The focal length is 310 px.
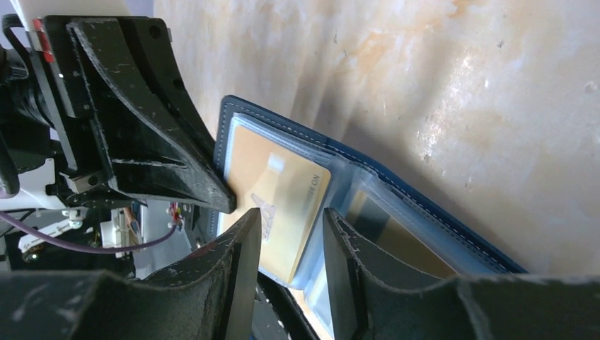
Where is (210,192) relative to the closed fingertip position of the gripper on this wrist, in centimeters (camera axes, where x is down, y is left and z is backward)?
(-0.9, 4.7, -2.4)

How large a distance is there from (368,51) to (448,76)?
4.6 cm

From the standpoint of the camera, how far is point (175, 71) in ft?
0.607

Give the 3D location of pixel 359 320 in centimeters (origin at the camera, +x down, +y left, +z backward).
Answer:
(3.2, -1.3, -6.5)

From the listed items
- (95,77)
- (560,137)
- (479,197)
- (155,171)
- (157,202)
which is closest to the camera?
(560,137)

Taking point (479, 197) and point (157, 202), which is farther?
point (157, 202)

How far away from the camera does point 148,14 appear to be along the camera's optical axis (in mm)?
571

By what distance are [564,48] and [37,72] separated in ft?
0.759

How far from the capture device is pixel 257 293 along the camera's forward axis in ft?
0.926

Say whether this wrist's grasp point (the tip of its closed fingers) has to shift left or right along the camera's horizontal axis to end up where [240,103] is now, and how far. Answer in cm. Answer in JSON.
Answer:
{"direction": "left", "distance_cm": 2.5}

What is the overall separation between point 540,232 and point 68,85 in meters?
0.217

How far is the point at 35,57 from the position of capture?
0.512ft

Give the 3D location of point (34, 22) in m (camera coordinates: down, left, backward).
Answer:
(-0.073, 0.129, -0.147)

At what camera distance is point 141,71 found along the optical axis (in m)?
0.174

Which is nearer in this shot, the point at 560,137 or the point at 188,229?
the point at 560,137

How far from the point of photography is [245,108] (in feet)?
0.486

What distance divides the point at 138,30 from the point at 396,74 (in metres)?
0.142

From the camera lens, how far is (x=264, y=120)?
0.480ft

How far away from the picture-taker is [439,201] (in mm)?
126

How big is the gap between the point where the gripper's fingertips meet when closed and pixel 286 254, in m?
0.027

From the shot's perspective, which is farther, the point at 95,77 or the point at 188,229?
the point at 188,229

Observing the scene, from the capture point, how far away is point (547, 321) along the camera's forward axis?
3.1 centimetres

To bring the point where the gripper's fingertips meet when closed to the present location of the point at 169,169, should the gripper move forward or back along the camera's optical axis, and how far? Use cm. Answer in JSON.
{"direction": "forward", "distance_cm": 3.3}

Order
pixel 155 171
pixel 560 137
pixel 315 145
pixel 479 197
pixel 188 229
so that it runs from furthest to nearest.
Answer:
pixel 188 229 → pixel 155 171 → pixel 315 145 → pixel 479 197 → pixel 560 137

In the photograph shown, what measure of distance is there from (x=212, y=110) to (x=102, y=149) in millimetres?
171

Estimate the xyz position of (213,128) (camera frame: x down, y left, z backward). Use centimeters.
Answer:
(-4.9, 9.8, -34.6)

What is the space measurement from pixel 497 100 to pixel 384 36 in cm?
6.1
